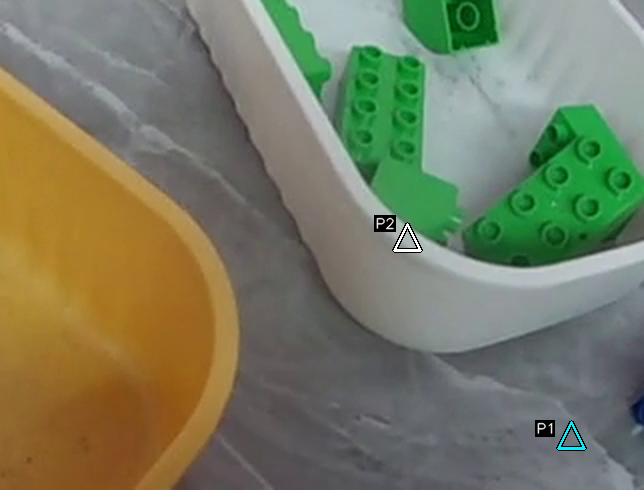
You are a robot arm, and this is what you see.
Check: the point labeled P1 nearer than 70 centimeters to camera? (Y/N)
Y.
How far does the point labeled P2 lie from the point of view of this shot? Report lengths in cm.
22.4 centimeters.
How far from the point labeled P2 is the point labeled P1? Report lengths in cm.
10.5 centimeters.
